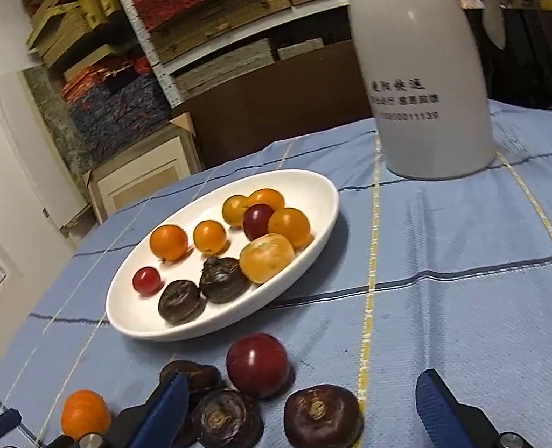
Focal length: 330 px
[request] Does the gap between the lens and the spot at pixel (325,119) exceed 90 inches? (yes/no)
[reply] No
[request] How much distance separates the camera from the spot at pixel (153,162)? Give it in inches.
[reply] 51.0 inches
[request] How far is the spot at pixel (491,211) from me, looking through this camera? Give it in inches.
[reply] 9.8 inches
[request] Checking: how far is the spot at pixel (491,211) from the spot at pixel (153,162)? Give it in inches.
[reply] 50.3 inches
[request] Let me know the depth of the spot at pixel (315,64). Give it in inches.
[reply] 40.8 inches
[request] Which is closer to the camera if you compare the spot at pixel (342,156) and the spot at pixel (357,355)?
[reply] The spot at pixel (357,355)
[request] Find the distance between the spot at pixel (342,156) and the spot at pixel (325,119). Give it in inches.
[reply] 27.8 inches
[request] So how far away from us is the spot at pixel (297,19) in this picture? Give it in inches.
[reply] 41.1 inches
